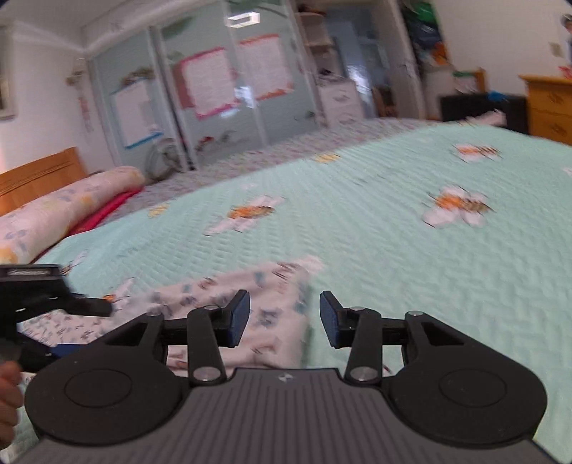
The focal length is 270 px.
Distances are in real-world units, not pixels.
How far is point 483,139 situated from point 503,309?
680 millimetres

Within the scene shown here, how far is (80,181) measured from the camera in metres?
1.089

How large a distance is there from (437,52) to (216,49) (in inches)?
84.78

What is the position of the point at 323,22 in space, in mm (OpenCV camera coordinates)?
(394, -2313, 2229)

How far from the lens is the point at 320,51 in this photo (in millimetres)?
2260

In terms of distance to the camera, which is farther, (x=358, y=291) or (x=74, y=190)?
(x=74, y=190)

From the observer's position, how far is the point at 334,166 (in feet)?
2.276

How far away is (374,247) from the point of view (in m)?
0.303

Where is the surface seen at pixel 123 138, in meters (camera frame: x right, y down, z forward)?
(-1.639, -0.944, 2.168)

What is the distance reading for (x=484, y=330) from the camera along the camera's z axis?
0.502 ft

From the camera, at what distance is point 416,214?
0.339m

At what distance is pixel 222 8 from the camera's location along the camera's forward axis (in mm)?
1777

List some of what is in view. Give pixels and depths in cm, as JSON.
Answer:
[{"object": "bedspread", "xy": [393, 221], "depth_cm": 34.1}, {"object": "wardrobe doors", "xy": [222, 89], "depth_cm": 213.0}]

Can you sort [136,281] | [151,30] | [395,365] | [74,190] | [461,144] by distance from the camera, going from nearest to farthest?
[395,365], [136,281], [461,144], [74,190], [151,30]

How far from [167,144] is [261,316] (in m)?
2.519

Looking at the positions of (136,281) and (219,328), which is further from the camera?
(136,281)

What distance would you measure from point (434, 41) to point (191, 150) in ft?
8.747

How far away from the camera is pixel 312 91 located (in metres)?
2.240
